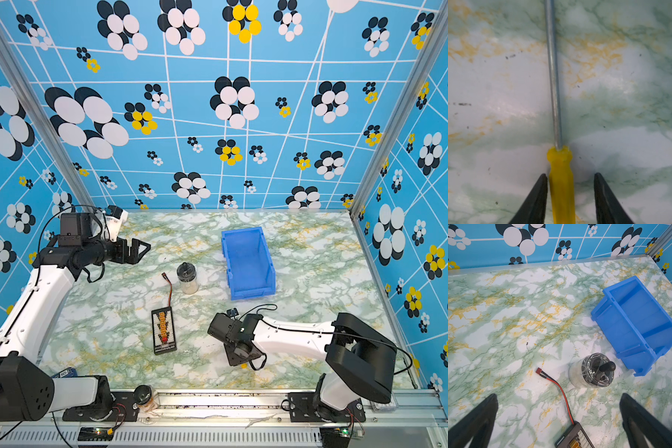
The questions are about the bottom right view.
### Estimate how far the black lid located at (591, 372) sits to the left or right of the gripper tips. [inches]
Right by 2.8 in

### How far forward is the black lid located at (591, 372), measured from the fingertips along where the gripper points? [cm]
12.3 cm

